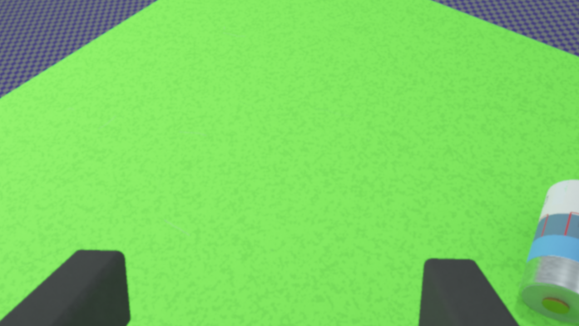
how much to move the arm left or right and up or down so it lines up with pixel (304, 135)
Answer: right: 5 mm, then up: 14 mm
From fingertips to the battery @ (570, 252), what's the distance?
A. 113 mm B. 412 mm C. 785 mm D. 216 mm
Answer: A
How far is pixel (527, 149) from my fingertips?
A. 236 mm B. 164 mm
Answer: B
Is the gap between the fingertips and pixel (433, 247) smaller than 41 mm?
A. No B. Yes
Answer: A
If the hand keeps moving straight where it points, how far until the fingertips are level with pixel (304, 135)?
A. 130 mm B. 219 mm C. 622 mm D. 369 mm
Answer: A
